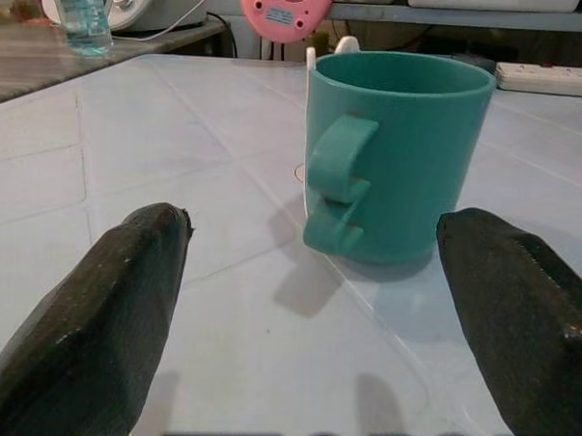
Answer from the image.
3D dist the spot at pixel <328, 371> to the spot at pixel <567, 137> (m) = 0.351
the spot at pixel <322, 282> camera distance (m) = 0.195
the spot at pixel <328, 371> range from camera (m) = 0.154
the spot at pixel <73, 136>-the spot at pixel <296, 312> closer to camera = spot at pixel <296, 312>
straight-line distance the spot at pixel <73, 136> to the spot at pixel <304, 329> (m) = 0.291
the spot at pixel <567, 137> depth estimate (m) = 0.363
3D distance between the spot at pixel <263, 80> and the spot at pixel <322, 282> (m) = 0.379
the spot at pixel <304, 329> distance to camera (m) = 0.171
